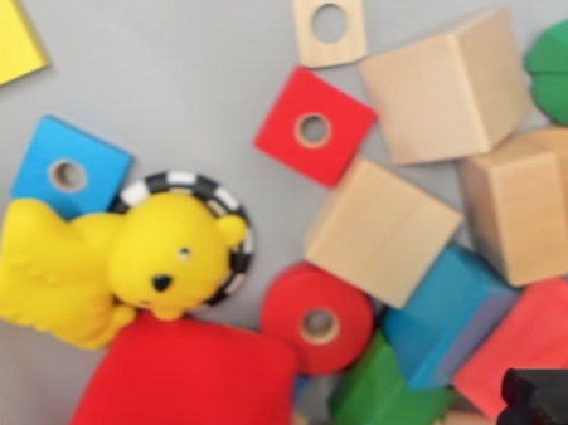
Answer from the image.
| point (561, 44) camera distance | 221 millimeters |
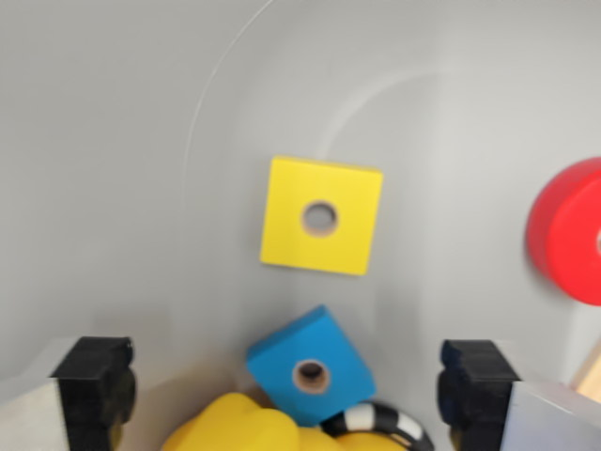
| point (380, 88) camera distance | 149 millimeters |
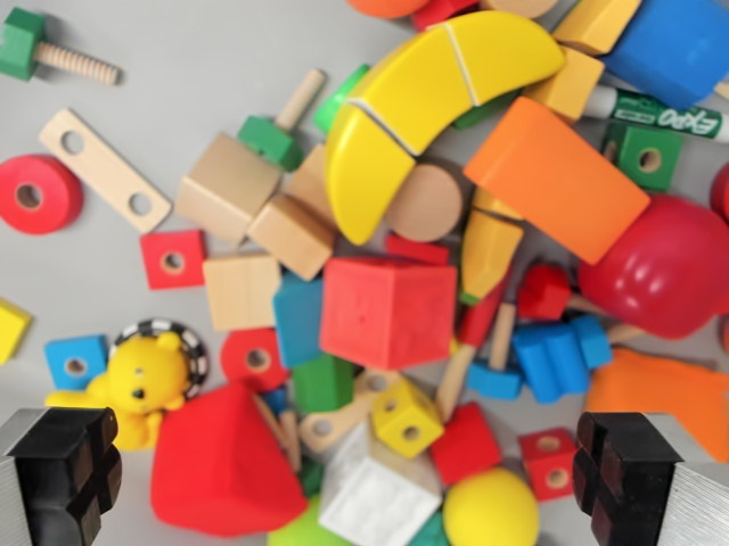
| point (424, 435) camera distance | 359 millimeters |
